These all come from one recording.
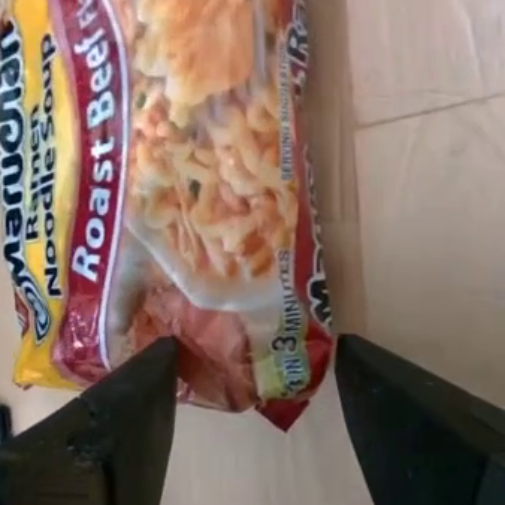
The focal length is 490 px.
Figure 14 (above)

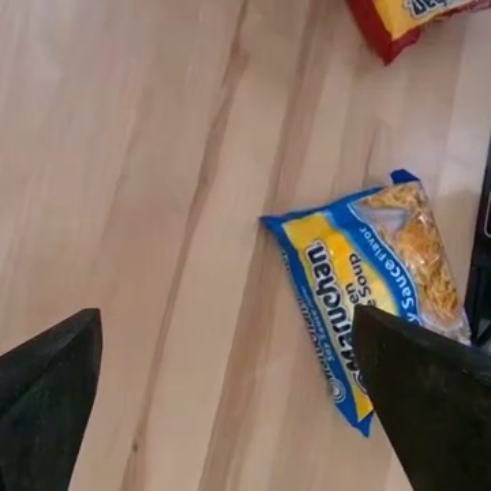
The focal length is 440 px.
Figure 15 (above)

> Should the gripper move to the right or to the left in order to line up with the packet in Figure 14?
left
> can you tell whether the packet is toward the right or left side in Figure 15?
right
